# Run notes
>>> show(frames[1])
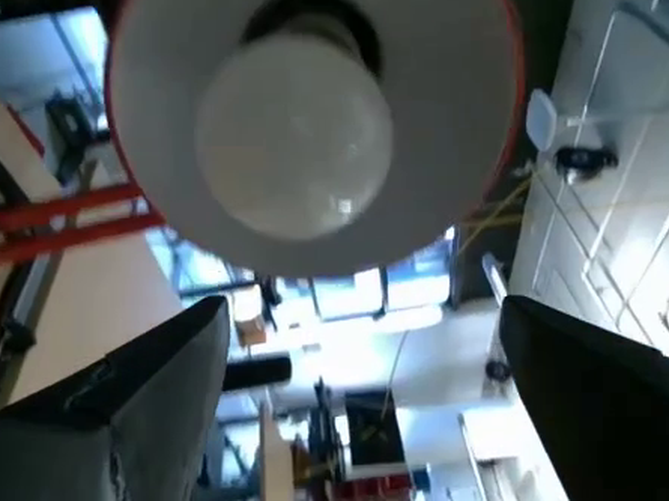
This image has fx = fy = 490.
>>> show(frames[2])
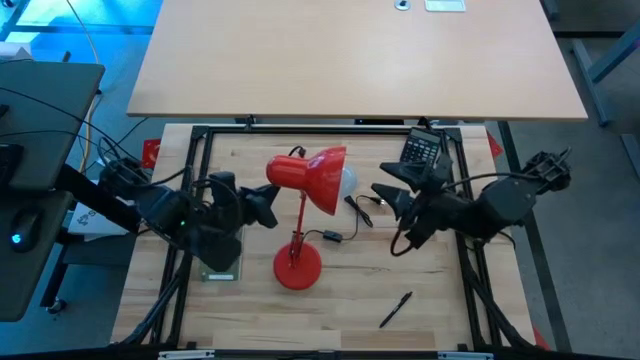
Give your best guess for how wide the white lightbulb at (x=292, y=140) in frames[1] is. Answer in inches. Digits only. 2.0
